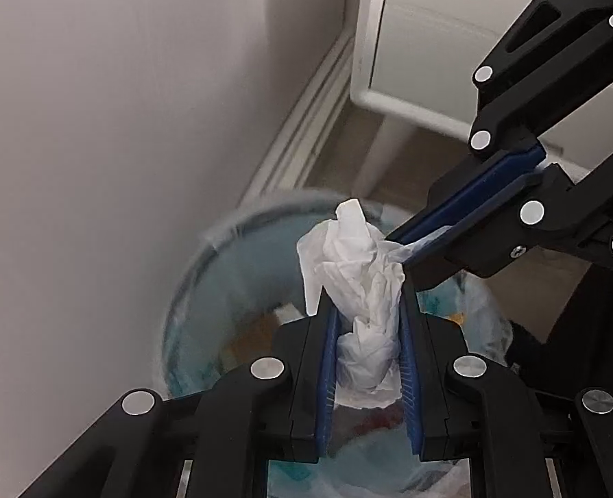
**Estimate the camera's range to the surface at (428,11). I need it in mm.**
Close to 281 mm.

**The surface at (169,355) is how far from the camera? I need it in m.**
0.290 m, roughly.

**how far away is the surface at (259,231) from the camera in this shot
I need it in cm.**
33.9 cm or so.

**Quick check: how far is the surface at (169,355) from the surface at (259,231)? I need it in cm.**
They're about 12.2 cm apart.

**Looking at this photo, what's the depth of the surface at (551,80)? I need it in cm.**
9.6 cm.

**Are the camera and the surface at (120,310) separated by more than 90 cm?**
no

